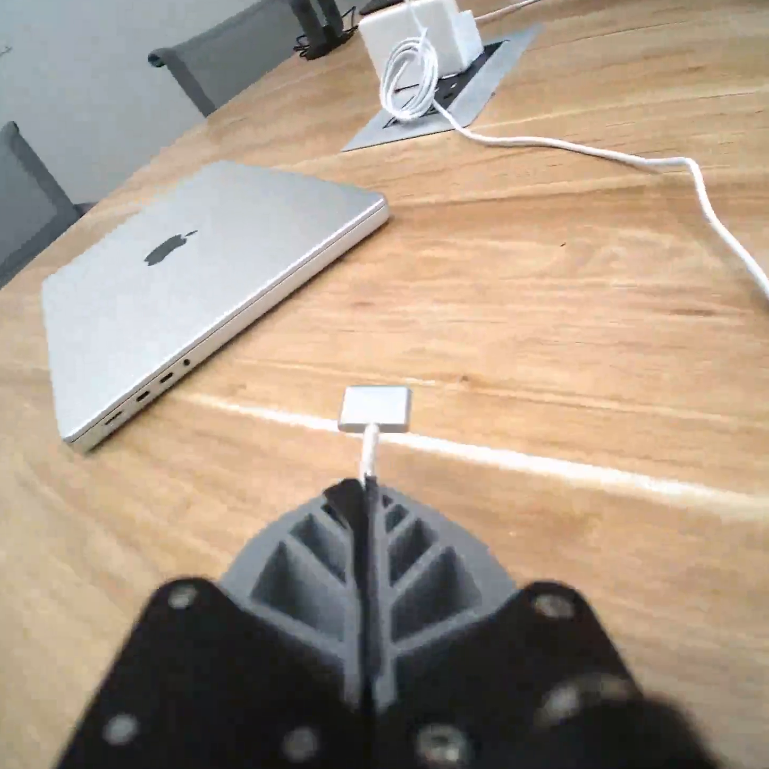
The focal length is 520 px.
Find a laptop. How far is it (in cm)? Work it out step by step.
Location: (137, 310)
Edges: (50, 378), (311, 177)
Span in pixels = sqrt((311 - 50)^2 + (378 - 177)^2) = 329 px
True span: about 22.1 cm
Distance = focal length * true span / span in pixels = 520 * 22.1 / 329 = 34.9 cm
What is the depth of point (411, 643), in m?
0.069
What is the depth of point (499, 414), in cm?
17.6
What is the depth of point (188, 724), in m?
0.054
